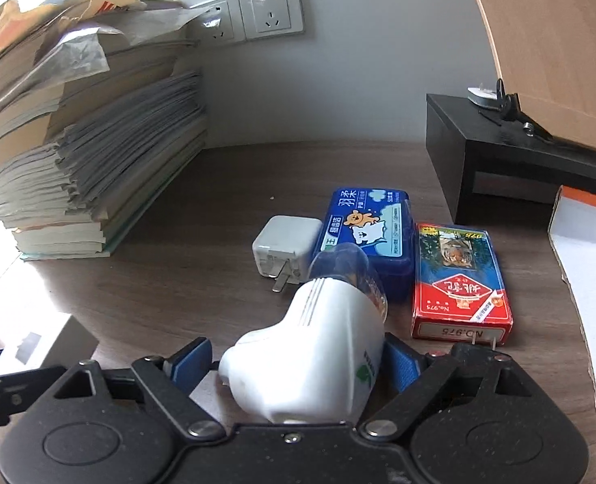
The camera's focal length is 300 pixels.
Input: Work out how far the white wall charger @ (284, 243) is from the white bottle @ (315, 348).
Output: ~10.6 cm
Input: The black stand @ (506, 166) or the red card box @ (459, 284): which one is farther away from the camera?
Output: the black stand
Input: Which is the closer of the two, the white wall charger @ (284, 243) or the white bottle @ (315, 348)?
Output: the white bottle
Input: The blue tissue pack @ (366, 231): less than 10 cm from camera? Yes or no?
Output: no
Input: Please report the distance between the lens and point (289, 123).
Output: ~43.8 cm
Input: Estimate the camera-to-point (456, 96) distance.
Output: ~32.1 cm
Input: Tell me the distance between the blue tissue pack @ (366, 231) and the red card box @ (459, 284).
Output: ~6.7 cm
